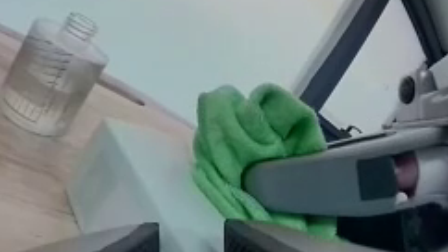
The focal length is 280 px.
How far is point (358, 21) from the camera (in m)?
1.008
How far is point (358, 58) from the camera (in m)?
1.117
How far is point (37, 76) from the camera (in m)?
0.185
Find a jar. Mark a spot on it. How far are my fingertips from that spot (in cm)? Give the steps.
Where the fingertips would meet: pixel (206, 219), depth ≈ 11.0 cm
Jar: pixel (54, 73), depth ≈ 18.7 cm
Forward = object depth - fingertip depth = 18.7 - 11.0 = 7.7 cm
Right of the fingertips ≈ -10.2 cm
Down from the fingertips ≈ -6.6 cm
Straight-line distance = sqrt(forward^2 + right^2 + down^2) = sqrt(7.7^2 + (-10.2)^2 + (-6.6)^2) = 14.4 cm
